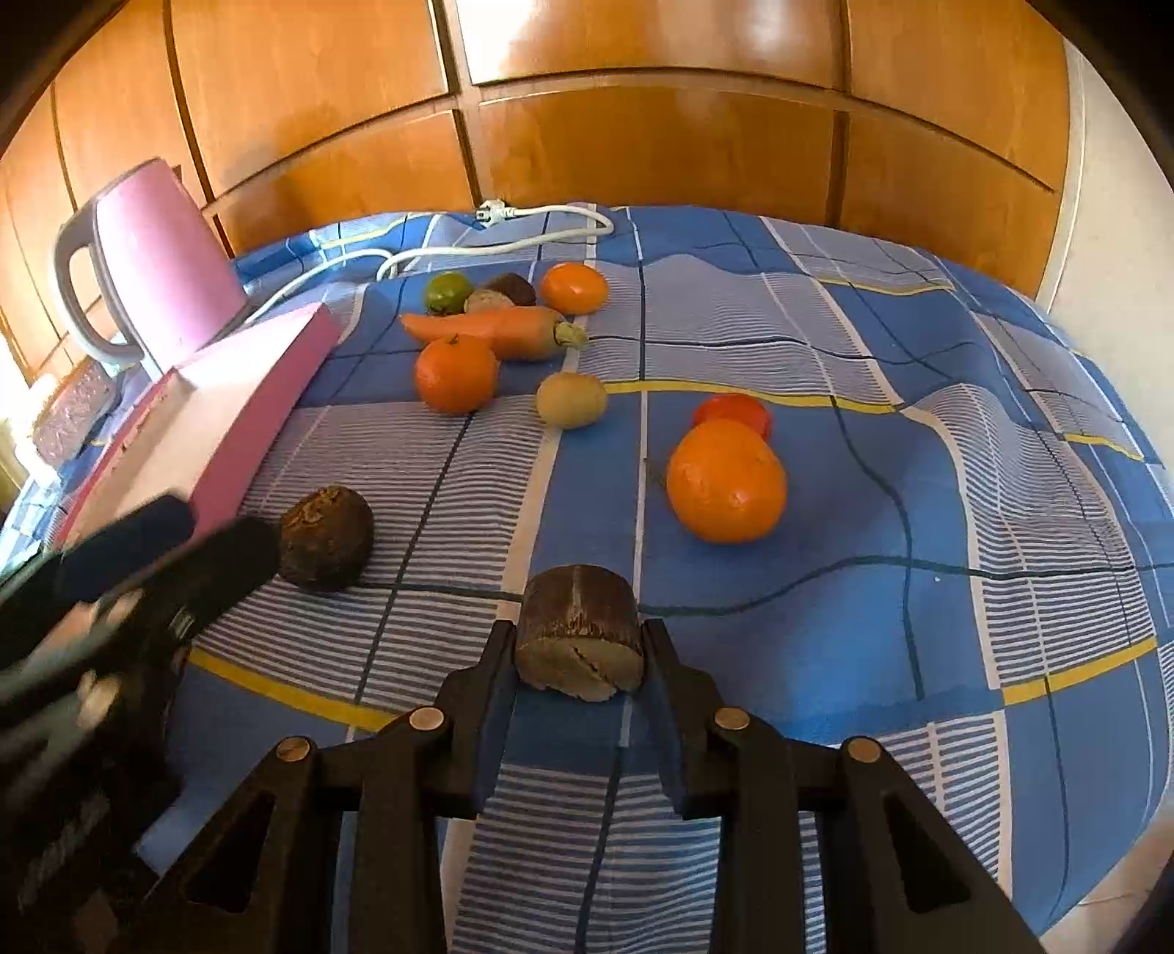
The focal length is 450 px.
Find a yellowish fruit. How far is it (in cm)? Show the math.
Position in the image: (569, 398)
Endpoints: (536, 400), (607, 400)
Span in pixels = 607 - 536 = 71 px
Physical span ≈ 2.9 cm
Depth = focal length · physical span / span in pixels = 450 · 2.9 / 71 = 18.4 cm
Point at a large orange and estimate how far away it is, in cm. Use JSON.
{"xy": [727, 481], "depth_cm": 12.9}
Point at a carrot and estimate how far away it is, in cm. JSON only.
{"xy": [527, 332], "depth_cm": 21.1}
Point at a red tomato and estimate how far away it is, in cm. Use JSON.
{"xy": [739, 409], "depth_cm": 16.0}
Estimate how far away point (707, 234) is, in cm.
32.3
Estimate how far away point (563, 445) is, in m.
0.18
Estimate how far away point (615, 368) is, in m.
0.21
